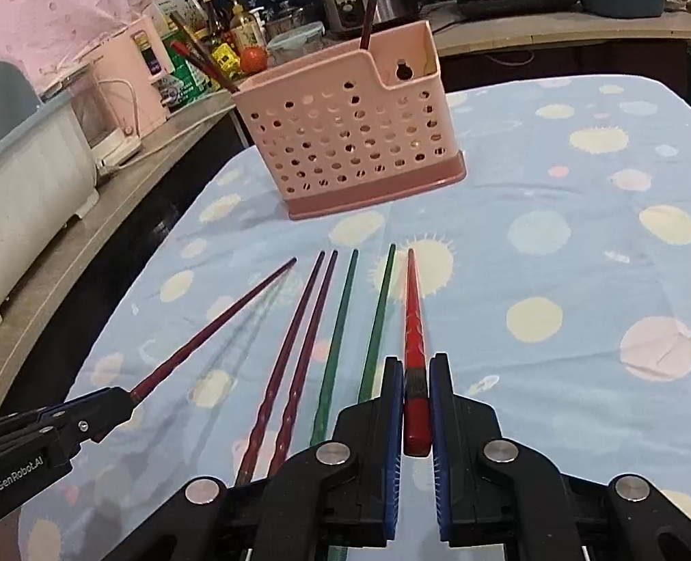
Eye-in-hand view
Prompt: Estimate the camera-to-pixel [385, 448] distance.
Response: 8.1 centimetres.

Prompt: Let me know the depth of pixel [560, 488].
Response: 5.9 centimetres.

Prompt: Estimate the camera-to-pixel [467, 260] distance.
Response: 29.5 centimetres.

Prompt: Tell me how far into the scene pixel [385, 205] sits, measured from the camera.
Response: 38.8 centimetres.

